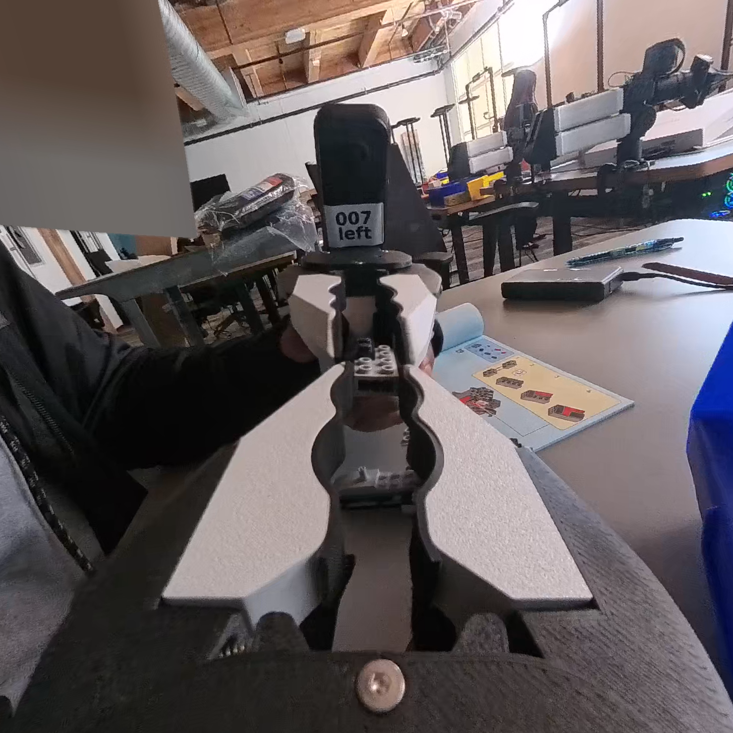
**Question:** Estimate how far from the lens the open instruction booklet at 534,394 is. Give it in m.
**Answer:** 0.321 m

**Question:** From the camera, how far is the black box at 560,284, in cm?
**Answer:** 47.6 cm

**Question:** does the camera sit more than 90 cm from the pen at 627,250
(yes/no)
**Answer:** No

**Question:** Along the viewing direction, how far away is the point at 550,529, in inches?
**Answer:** 2.8 in

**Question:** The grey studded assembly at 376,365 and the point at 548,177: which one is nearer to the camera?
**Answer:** The grey studded assembly at 376,365

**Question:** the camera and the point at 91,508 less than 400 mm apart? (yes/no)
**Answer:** Yes

